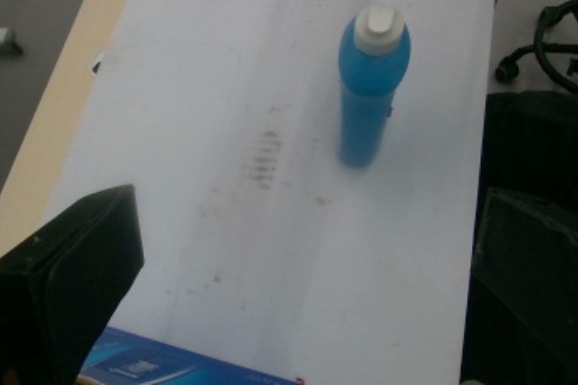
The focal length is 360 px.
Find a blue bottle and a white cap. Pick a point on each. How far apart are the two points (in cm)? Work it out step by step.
Blue bottle: pixel (374, 50), depth ≈ 24.3 cm
White cap: pixel (379, 25), depth ≈ 23.1 cm
Gap across the image ≈ 1.2 cm
Depth gap = 24.3 − 23.1 = 1.2 cm
Distance = √(gap across the image² + depth gap²) = √(1.2² + 1.2²) = 1.7 cm
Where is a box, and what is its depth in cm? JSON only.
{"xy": [127, 361], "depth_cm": 28.6}
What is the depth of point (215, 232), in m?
0.414
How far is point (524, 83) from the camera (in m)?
1.070
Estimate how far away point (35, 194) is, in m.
0.483
